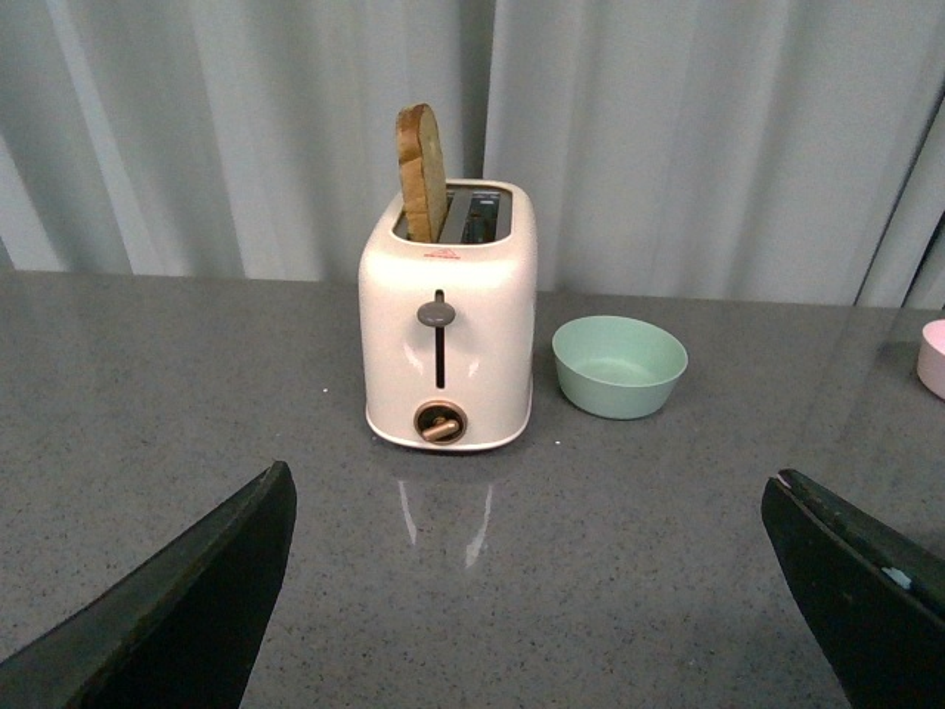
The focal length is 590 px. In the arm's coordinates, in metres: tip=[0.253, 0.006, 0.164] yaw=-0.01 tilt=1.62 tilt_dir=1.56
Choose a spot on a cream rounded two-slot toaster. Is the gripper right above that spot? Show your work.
Cream rounded two-slot toaster: at (448, 306)
Spot straight below the gripper: below the picture
Gap right in the picture: about -0.021 m
Gap up in the picture: about 0.269 m
Picture right, in the arm's axes = (cos(yaw), sin(yaw)) = (cos(-0.01), sin(-0.01)) = (1.000, -0.010)
Picture up, in the arm's axes = (-sin(yaw), cos(yaw)) = (0.010, 1.000)
Move = gap right * picture right + gap up * picture up = -0.021 * (1.000, -0.010) + 0.269 * (0.010, 1.000) = (-0.018, 0.269) m
Goal = tip + move = (0.253, 0.006) + (-0.018, 0.269) = (0.235, 0.275) m
Distance to move = sqrt((-0.018)^2 + 0.269^2) = 0.270 m
Lined up (within 0.02 m)? 0.270 >= 0.02, so no
